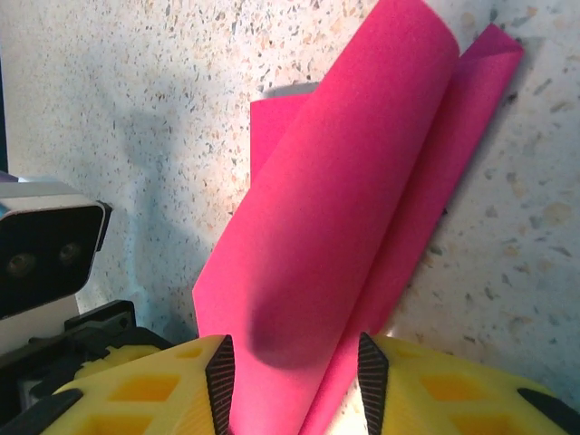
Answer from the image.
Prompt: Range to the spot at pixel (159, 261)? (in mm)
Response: 192 mm

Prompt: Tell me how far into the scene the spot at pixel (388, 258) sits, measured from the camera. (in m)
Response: 0.091 m

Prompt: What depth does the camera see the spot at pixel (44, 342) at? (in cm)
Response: 14.1 cm

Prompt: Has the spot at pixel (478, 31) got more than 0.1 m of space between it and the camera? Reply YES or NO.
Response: NO

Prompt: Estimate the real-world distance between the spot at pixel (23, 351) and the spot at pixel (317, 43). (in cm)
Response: 15.4 cm

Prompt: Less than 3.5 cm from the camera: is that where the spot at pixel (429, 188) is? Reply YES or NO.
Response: NO

